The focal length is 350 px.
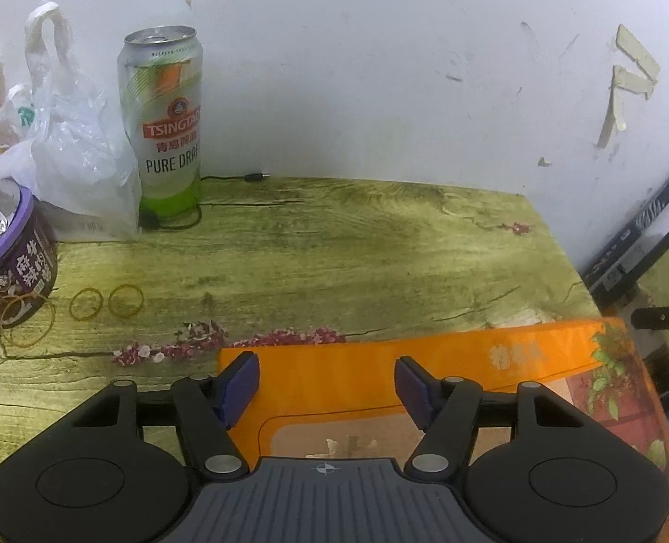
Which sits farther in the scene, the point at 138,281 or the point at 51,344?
the point at 138,281

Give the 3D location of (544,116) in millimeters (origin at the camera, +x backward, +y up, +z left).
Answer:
(-359, 200, -270)

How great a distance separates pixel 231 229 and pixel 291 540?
0.28 metres

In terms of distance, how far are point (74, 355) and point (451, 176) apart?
442mm

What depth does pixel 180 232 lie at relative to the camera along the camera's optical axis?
0.29m

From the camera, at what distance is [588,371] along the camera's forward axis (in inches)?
8.87

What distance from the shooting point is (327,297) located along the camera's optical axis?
28.2 centimetres

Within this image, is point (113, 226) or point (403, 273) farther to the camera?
point (403, 273)

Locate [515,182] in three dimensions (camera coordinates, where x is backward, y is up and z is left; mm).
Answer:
(-455, 131, -265)

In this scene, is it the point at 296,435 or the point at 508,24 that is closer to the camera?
the point at 296,435

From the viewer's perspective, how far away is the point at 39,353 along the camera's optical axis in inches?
7.33

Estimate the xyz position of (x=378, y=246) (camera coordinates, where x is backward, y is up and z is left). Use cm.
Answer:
(-33.1, 2.3, -4.2)

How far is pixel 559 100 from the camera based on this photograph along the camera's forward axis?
340 millimetres

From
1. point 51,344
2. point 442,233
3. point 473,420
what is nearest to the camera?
point 473,420

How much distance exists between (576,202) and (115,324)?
70.7cm

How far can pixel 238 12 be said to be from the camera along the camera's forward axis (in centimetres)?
21.2

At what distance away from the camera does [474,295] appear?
323mm

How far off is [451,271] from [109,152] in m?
0.32

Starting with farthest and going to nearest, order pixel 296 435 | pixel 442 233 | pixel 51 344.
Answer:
pixel 442 233
pixel 51 344
pixel 296 435

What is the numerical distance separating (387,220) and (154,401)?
1.010 ft

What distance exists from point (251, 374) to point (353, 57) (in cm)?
27.4

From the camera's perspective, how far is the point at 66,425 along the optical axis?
0.06m

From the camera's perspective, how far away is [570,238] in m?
0.64
